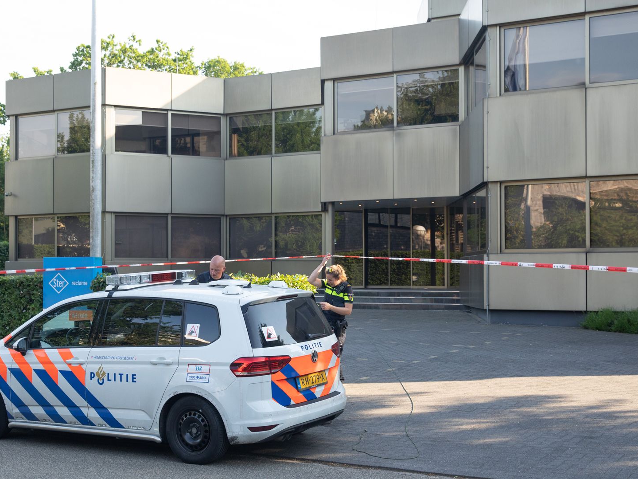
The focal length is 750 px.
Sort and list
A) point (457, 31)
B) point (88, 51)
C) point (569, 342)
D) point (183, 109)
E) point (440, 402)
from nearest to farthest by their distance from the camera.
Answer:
1. point (440, 402)
2. point (569, 342)
3. point (457, 31)
4. point (183, 109)
5. point (88, 51)

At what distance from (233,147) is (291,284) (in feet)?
26.5

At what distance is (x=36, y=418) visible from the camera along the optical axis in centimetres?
742

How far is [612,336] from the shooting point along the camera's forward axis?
14.2 meters

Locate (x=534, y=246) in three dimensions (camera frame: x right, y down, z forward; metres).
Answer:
(4.66, 0.15, 16.29)

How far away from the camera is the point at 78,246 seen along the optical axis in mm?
22925

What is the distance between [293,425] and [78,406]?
2.21 metres

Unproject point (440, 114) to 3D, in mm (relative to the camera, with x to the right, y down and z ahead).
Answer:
(3231, -3328, 20045)

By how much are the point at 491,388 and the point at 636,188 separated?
8.06m

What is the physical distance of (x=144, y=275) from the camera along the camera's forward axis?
7.76 m

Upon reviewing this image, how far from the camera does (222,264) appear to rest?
32.6ft

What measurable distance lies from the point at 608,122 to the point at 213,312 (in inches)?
463

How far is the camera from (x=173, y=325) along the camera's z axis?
6.89 meters

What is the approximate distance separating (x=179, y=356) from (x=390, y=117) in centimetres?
1495

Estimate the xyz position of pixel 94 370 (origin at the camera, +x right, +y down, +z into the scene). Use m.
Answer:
(-2.16, 1.25, 7.11)

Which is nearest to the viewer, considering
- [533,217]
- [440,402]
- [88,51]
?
[440,402]

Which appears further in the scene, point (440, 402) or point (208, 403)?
point (440, 402)

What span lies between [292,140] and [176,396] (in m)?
17.2

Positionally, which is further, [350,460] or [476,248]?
[476,248]

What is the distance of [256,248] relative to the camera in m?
23.8

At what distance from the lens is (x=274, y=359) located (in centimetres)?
648

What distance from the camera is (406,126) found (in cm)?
2033

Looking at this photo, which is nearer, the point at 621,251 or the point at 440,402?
the point at 440,402
